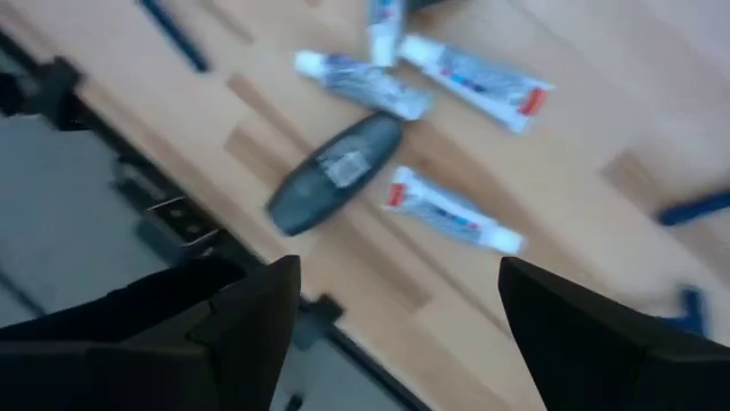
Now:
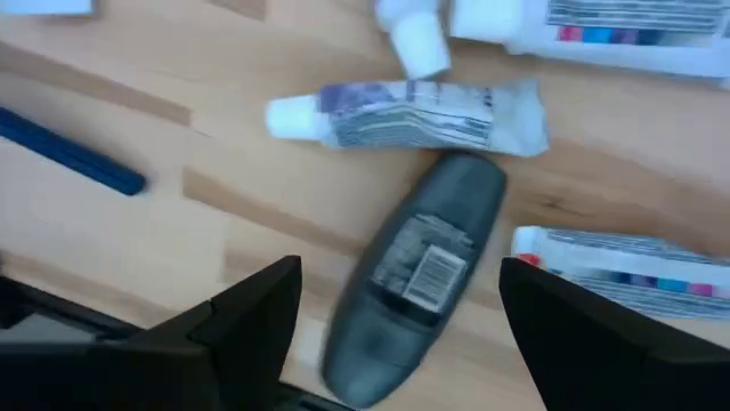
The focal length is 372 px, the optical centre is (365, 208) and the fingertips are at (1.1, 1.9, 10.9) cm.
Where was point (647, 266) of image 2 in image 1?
[454, 209]
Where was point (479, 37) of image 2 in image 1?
[411, 60]
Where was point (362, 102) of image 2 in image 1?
[345, 66]
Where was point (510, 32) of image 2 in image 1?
[423, 62]
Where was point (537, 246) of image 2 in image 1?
[406, 179]
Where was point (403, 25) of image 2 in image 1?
[378, 39]
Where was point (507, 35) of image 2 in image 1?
[421, 63]
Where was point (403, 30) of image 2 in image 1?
[378, 41]
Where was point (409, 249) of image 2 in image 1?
[340, 149]
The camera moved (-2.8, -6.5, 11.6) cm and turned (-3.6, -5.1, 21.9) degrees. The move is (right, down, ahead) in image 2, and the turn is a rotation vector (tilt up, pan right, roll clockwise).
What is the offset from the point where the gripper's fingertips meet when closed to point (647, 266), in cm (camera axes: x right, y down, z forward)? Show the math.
Same point in image 1: (454, 209)
Lens distortion: small
Without the rotation = (454, 209) rotated by (3.6, 5.1, -21.9) degrees = (479, 145)
Shift in x = 479 - 647 = -168 px
Pixels from centre = 479 - 365 = 114 px
Depth = (focal length · move right - pixels from centre · move ahead) / shift = (372 · (-2.8) - 114 · 11.6) / (-168) = (-1041.6 - 1322.4) / (-168) = -2364 / (-168) = 14.1 cm
Right of the camera ≈ 10.9 cm
Down from the camera ≈ 2.2 cm
Offset = (right, down, depth) - fingertips = (10.9, 2.2, 14.1) - (1.1, 1.9, 10.9) = (9.8, 0.3, 3.2) cm
Is that point where the fingertips would close? no
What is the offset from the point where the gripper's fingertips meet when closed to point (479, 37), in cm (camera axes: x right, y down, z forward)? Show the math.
Same point in image 1: (411, 60)
Lens distortion: small
Without the rotation = (411, 60) rotated by (3.6, 5.1, -21.9) degrees = (380, 18)
Shift in x = 380 - 479 = -99 px
Pixels from centre = 380 - 365 = 15 px
Depth = (focal length · move right - pixels from centre · move ahead) / shift = (372 · (-2.8) - 15 · 11.6) / (-99) = (-1041.6 - 174) / (-99) = -1215.6 / (-99) = 12.3 cm
Right of the camera = (x - centre x) · depth / focal length = (479 - 365) · 12.3 / 372 = 3.8 cm
Down from the camera = (y - centre y) · depth / focal length = (37 - 208) · 12.3 / 372 = -5.7 cm
Offset = (right, down, depth) - fingertips = (3.8, -5.7, 12.3) - (1.1, 1.9, 10.9) = (2.7, -7.6, 1.4) cm
Is that point where the fingertips would close? no
